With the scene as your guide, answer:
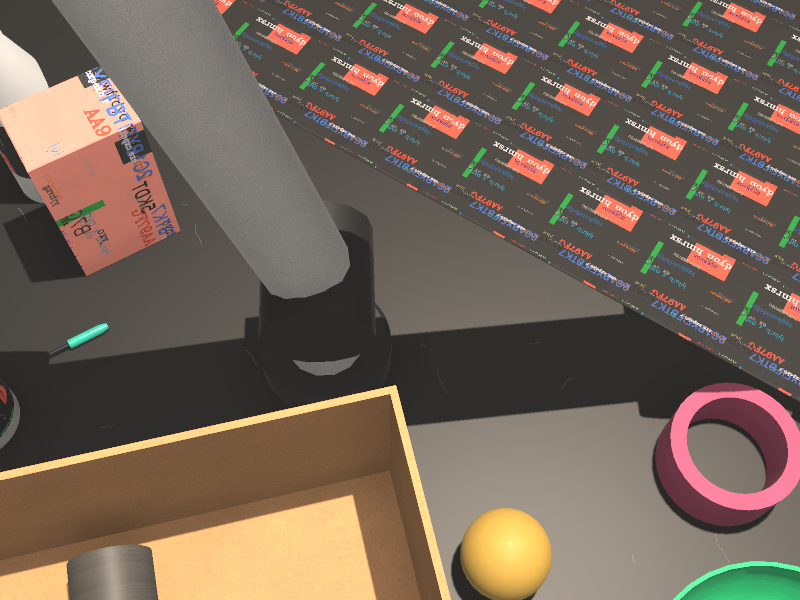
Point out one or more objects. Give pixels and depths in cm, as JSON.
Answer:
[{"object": "box", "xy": [92, 168], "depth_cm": 76.4}]

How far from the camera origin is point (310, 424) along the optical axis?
663 mm

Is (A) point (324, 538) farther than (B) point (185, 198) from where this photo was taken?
No

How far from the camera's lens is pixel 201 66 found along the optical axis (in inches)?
18.74

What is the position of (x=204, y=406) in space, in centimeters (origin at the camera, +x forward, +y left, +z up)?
(82.3, 15.9, -8.7)

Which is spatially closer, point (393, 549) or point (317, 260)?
point (317, 260)

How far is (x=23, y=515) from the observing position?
68.6 centimetres

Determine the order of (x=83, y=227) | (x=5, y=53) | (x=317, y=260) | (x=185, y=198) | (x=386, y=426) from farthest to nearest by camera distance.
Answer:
(x=185, y=198)
(x=83, y=227)
(x=5, y=53)
(x=386, y=426)
(x=317, y=260)

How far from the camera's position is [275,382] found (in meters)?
0.80

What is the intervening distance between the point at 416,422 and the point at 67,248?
34.4cm

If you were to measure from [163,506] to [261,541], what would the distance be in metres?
0.08

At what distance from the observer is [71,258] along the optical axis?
2.894 ft

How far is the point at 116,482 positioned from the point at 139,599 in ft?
0.30

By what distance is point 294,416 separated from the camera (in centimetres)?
64.3

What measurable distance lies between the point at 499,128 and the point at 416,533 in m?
1.30

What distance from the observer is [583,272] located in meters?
1.74

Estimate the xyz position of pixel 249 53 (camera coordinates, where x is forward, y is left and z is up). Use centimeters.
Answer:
(193.9, 28.8, 47.2)

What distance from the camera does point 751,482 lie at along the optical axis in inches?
31.47
